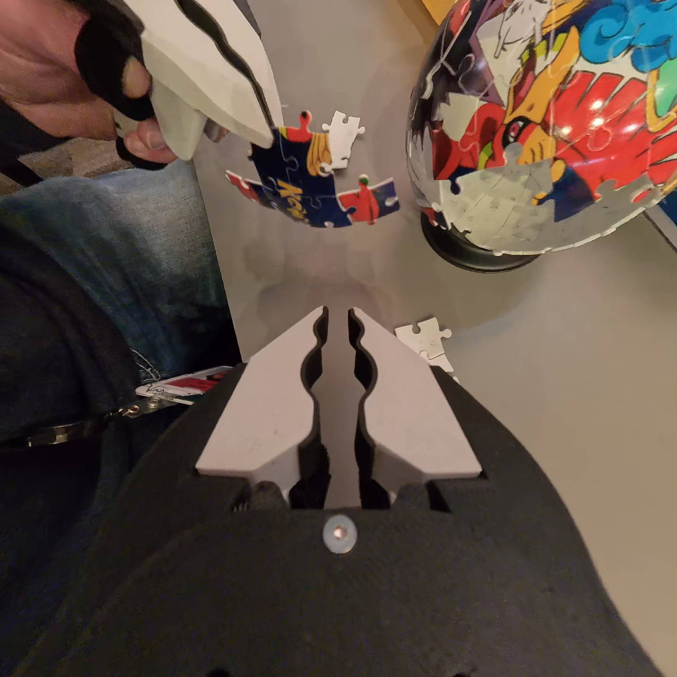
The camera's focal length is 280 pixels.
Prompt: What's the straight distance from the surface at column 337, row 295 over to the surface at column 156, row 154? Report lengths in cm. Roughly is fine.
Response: Roughly 16 centimeters.

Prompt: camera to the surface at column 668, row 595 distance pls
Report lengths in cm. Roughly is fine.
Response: Depth: 14 centimeters.

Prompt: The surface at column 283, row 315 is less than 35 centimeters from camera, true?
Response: Yes.

